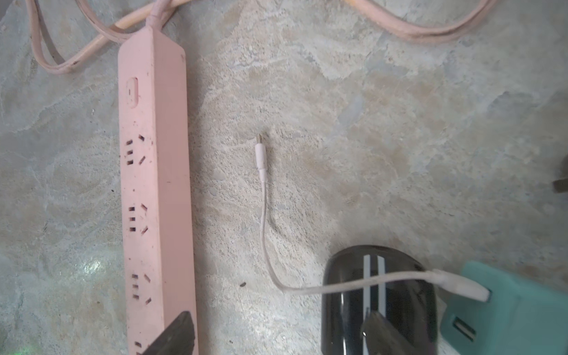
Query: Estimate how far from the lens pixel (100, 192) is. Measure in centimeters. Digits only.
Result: 20.3
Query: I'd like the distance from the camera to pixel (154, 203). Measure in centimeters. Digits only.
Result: 14.7
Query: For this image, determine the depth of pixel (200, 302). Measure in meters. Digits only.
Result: 0.171
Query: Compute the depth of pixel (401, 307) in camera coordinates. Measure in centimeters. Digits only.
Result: 11.1
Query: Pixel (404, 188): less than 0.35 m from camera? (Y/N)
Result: Y
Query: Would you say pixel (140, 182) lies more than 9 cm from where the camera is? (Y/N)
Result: Y
